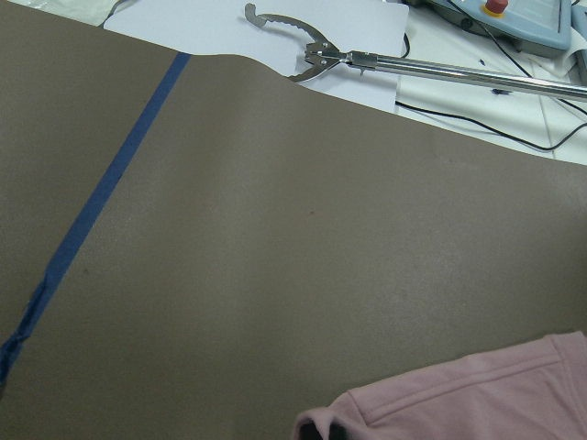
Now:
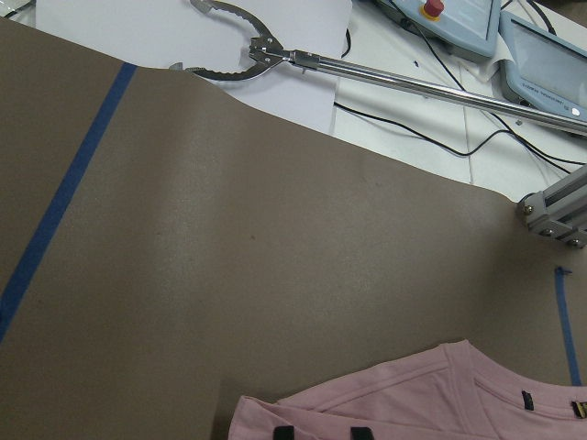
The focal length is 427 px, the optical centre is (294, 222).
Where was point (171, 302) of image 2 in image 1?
[223, 277]
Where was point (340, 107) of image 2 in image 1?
[403, 106]
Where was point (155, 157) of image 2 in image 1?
[208, 135]
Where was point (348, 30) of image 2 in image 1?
[405, 34]
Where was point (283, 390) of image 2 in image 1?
[354, 378]
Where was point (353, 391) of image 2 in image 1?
[441, 385]
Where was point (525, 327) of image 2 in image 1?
out of view
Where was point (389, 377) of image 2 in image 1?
[484, 370]
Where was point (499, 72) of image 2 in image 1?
[577, 66]
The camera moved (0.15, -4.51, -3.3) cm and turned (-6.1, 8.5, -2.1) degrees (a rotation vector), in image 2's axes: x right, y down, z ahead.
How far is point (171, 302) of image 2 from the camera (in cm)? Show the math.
Match in image 1: (223, 277)
Lens distortion: small
Corrected for the turn = (223, 277) rotated by (6.1, -8.5, 2.1) degrees = (155, 228)
Parallax in y = 228 − 302 = -74 px
Pixels from centre = 228 − 222 = 6 px
Depth = (focal length × move down − pixels from centre × move ahead) ÷ parallax = (427 × (-4.51) − 6 × (-3.3)) ÷ (-74) = (-1925.77 − (-19.8)) ÷ (-74) = -1905.97 ÷ (-74) = 25.8 cm
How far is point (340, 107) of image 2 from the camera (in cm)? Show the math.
Match in image 1: (403, 106)
Lens distortion: small
Corrected for the turn = (403, 106) rotated by (6.1, -8.5, 2.1) degrees = (345, 62)
Parallax in y = 62 − 107 = -45 px
Pixels from centre = 62 − 222 = -160 px
Depth = (focal length × move down − pixels from centre × move ahead) ÷ parallax = (427 × (-4.51) − (-160) × (-3.3)) ÷ (-45) = (-1925.77 − 528) ÷ (-45) = -2453.77 ÷ (-45) = 54.5 cm
